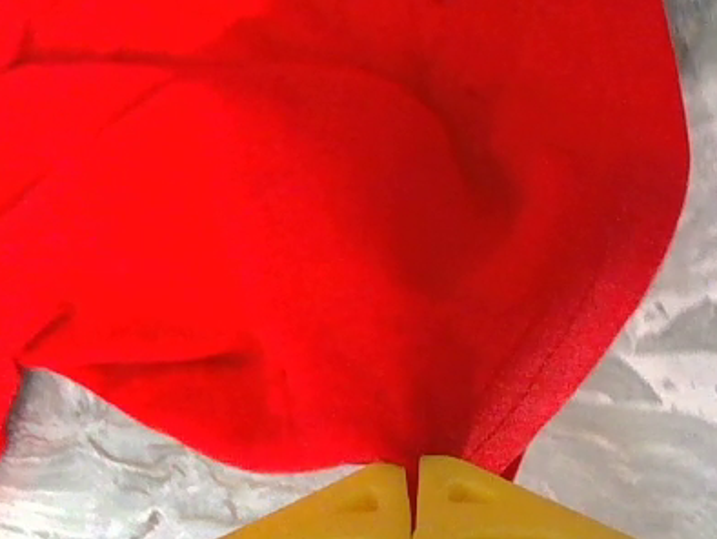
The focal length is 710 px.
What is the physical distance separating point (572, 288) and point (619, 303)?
0.050 feet

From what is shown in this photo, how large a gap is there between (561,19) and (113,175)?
178mm

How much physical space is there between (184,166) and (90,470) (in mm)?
161

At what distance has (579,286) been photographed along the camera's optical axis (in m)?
0.188

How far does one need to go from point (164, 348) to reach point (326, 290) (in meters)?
0.100

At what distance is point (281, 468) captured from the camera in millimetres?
252

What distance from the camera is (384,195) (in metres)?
0.205

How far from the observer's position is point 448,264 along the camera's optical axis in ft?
0.640

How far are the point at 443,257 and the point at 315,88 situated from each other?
7.3cm

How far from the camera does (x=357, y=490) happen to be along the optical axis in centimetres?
8.5

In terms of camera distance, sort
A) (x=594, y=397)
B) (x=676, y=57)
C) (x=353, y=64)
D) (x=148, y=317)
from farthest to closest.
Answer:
(x=148, y=317)
(x=353, y=64)
(x=594, y=397)
(x=676, y=57)

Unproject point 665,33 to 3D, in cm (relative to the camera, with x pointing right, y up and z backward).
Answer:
(8.4, 6.4, -18.6)

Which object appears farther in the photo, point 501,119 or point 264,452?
point 264,452

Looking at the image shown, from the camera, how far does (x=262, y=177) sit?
0.225 m

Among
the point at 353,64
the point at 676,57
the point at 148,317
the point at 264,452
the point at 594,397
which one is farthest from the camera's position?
the point at 148,317

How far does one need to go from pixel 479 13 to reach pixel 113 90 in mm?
154

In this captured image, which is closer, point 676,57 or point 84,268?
point 676,57

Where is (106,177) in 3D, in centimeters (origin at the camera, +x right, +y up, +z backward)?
(-9.8, 3.6, -28.2)

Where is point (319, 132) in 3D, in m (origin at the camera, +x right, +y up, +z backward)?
(-0.012, 0.043, -0.220)

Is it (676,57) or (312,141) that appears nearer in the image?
(676,57)

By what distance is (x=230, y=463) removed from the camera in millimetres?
268

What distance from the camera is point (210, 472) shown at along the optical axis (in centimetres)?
29.5

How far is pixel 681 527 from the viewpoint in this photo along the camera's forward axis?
0.199 meters
